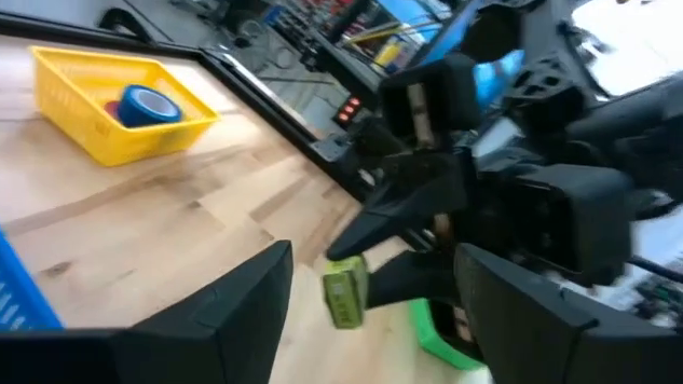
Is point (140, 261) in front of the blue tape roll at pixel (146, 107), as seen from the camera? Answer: yes
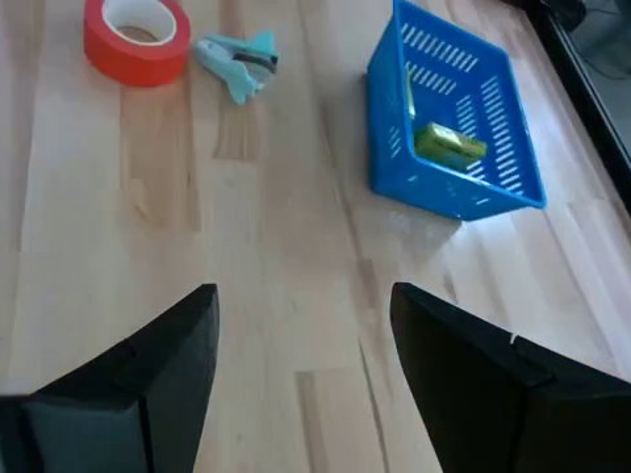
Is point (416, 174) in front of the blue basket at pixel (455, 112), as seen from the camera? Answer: yes
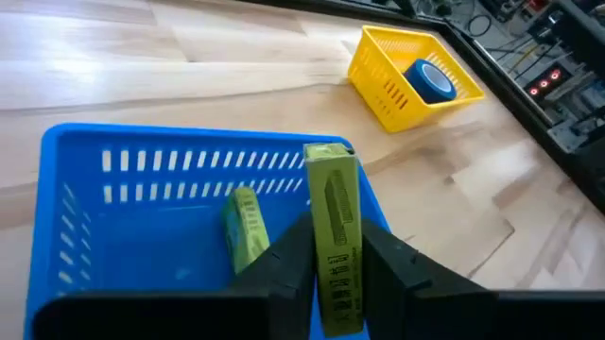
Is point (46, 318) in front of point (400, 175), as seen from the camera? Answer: yes
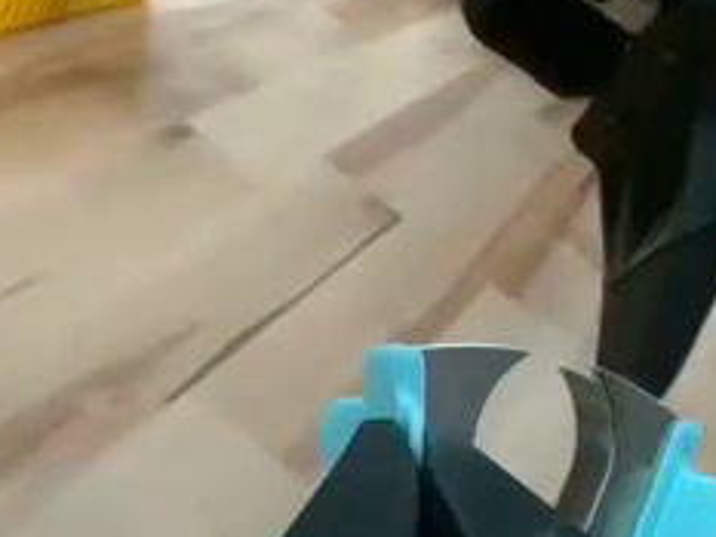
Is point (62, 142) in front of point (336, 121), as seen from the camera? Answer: yes
